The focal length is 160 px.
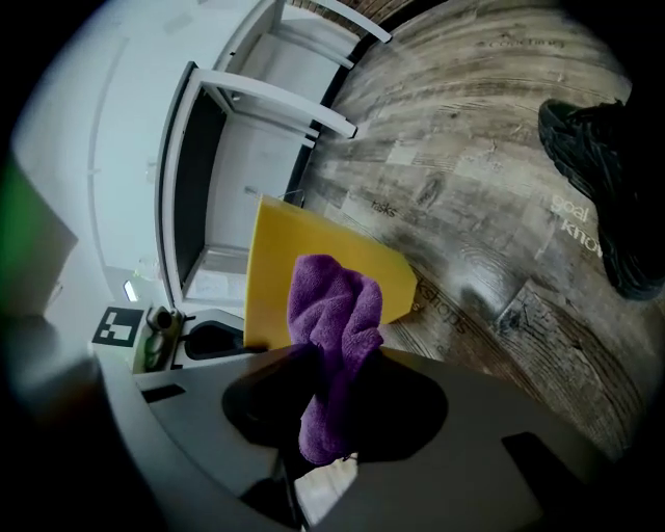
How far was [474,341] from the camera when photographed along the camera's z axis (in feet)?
0.614

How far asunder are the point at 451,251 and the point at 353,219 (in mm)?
334

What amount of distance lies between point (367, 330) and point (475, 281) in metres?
0.234

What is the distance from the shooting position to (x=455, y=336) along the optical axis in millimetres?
217

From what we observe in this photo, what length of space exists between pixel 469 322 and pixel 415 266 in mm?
147

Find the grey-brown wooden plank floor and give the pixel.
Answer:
[499,187]

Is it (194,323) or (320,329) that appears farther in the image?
(194,323)

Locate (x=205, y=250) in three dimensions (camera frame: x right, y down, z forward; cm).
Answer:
(-117.3, -15.7, 115.6)

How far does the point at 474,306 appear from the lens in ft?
0.656

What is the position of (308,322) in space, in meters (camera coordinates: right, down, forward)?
(-0.020, 0.038, 0.106)

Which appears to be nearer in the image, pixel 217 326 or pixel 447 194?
pixel 217 326

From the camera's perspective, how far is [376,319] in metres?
0.097

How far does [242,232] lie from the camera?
1.305 m

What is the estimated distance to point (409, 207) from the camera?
12.90 inches

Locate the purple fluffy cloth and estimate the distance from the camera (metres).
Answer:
(334, 307), 0.103 metres

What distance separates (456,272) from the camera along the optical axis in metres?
0.232

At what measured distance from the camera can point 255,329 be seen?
0.136 metres

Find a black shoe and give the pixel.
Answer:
(608, 178)

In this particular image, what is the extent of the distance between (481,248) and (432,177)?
0.183 m

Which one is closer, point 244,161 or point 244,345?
point 244,345
